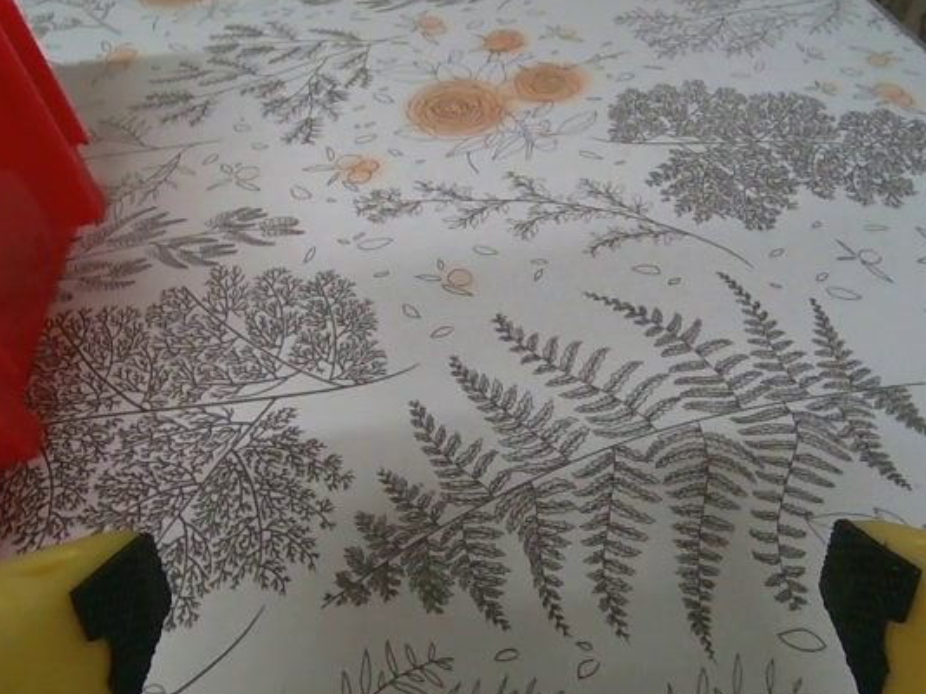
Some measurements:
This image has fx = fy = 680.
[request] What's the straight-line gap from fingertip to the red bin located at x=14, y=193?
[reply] 172 mm
